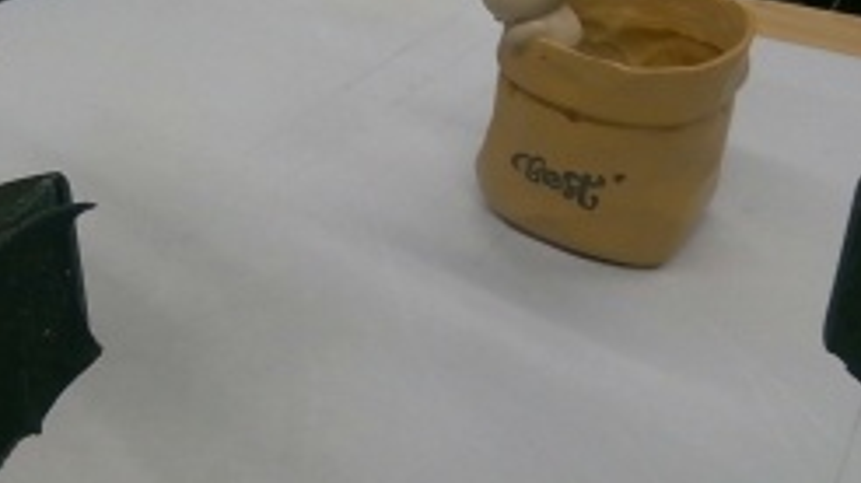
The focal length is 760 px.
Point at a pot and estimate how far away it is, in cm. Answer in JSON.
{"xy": [614, 117], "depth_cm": 22.5}
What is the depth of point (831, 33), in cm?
42.7
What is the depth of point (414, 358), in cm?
23.3
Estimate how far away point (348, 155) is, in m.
0.325
